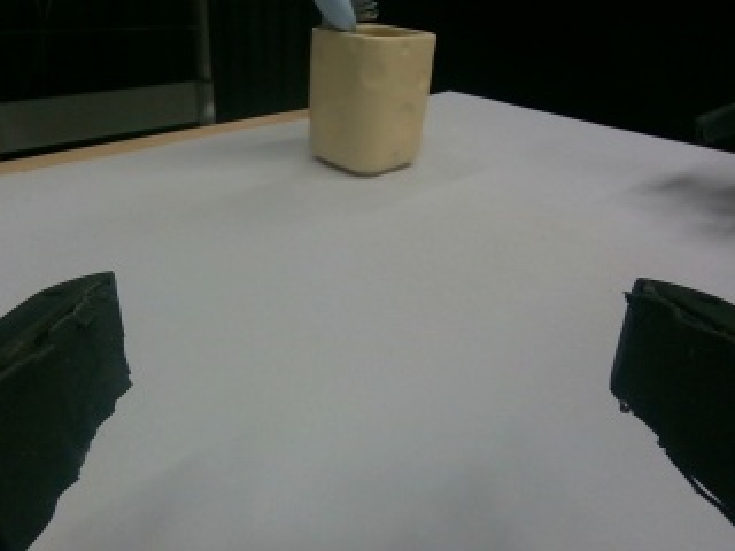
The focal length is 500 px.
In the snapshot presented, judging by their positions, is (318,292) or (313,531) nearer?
(313,531)

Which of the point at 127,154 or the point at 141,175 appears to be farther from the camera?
the point at 127,154

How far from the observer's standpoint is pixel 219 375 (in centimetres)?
21.3

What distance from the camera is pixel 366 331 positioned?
250mm

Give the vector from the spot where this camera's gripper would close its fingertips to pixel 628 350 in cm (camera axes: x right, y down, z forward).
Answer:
(4.8, 0.6, -1.9)

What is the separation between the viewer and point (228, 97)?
5.960 feet

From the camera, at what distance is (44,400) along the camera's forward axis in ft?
0.21

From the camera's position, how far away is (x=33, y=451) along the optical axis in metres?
0.06

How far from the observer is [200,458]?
0.577ft

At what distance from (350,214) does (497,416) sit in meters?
0.20

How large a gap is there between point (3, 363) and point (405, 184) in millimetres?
387

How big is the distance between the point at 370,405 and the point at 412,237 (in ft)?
0.52

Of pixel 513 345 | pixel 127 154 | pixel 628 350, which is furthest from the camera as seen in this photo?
pixel 127 154

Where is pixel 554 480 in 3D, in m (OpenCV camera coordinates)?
(0.067, 0.074, 0.186)

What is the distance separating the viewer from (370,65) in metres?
0.38

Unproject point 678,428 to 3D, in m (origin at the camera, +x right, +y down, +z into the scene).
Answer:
(0.050, 0.025, 0.085)

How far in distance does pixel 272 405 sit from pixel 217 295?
0.09 metres

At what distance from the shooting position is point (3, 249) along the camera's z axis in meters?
0.28

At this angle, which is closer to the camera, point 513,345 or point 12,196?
point 513,345

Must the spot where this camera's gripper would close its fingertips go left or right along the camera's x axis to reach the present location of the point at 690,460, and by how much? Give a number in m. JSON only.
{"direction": "right", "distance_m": 0.052}

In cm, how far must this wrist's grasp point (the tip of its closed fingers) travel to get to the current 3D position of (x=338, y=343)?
12.9

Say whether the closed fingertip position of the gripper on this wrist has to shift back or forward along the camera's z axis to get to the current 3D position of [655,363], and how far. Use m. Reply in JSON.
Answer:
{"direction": "back", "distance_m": 0.025}

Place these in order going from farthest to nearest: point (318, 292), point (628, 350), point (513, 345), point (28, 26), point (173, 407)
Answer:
point (28, 26), point (318, 292), point (513, 345), point (173, 407), point (628, 350)

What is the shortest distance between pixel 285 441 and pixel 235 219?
19.9 cm

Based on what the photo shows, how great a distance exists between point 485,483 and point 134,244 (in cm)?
24.4

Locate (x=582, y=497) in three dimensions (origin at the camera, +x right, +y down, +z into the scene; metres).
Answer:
(0.075, 0.078, 0.181)

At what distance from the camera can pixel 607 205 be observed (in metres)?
0.42
